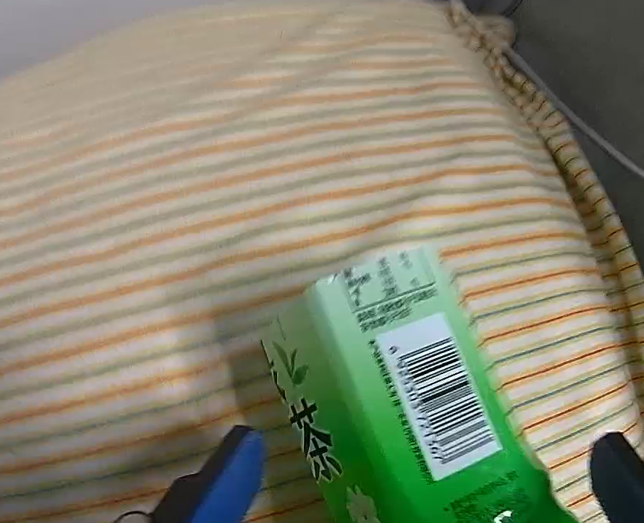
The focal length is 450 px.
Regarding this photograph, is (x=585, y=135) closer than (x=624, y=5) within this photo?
No

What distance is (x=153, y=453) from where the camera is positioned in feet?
0.432

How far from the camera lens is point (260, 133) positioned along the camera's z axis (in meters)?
0.186

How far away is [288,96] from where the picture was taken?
0.644 ft

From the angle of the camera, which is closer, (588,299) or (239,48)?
(588,299)

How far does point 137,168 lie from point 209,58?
70mm

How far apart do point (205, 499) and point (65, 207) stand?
13.7 centimetres

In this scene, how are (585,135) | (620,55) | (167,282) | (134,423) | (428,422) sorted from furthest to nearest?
(585,135), (620,55), (167,282), (134,423), (428,422)

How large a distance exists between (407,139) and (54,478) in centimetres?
19.6

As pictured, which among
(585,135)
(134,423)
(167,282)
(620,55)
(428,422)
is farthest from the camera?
(585,135)

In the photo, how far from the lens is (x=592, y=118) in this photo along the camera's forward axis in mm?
208

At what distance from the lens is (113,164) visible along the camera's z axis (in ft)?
0.574

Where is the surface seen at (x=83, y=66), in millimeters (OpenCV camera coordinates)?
(-132, -105, 198)

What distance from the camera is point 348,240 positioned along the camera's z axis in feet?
0.554

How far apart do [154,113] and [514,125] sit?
0.176 m

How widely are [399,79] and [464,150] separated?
0.167 ft

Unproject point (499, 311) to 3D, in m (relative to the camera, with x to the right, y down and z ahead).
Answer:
(0.069, 0.019, 0.163)

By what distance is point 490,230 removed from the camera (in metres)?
0.178

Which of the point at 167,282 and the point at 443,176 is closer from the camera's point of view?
the point at 167,282

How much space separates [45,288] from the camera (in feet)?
0.494

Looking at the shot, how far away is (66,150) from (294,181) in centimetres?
10.9

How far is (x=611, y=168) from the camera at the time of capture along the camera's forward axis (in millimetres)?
197

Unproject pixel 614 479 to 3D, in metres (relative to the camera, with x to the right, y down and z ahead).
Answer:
(0.066, 0.051, 0.078)
